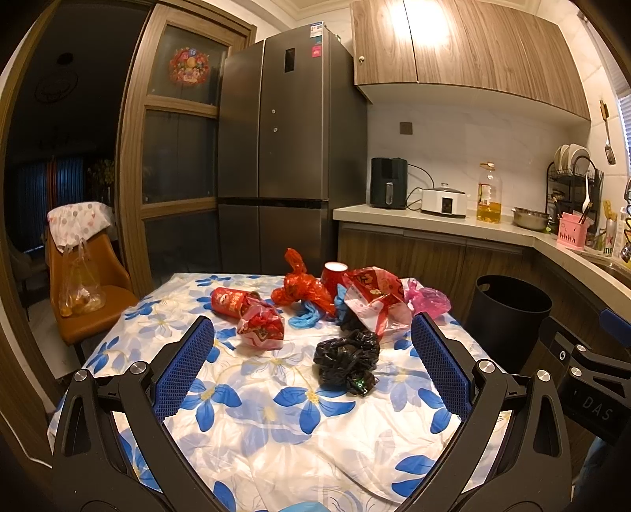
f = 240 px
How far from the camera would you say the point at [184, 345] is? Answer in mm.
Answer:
82 millimeters
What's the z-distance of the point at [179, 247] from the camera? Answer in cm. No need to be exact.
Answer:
125 centimeters
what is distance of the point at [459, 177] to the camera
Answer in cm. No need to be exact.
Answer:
128 centimeters
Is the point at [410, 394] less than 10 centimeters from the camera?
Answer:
nope
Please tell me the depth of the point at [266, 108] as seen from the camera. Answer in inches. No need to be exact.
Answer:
41 inches
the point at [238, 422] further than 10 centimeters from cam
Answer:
yep
